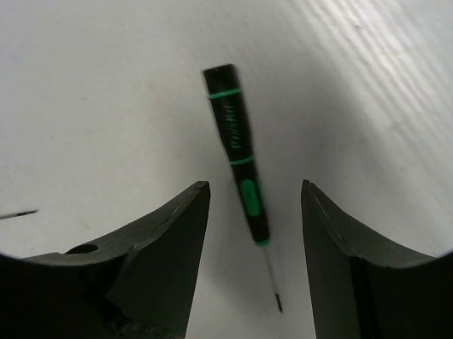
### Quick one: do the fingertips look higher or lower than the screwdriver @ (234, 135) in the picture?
In the picture, the fingertips appear lower than the screwdriver @ (234, 135).

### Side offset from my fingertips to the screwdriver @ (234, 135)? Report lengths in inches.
The lateral move that lines the hand up with the screwdriver is 0.4 inches to the left.

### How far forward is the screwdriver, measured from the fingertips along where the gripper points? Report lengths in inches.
The approach-axis offset between the TCP and the screwdriver is 1.3 inches.

